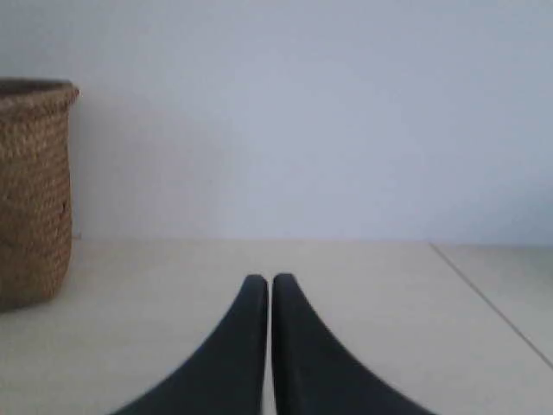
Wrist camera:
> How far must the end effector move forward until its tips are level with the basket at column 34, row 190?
It's 34.3 centimetres.
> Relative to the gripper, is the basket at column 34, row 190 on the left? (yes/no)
yes
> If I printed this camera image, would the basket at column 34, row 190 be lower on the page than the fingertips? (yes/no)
No.
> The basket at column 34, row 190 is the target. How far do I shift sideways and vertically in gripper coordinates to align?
It's 26.0 centimetres left and 9.5 centimetres down in the gripper's frame.
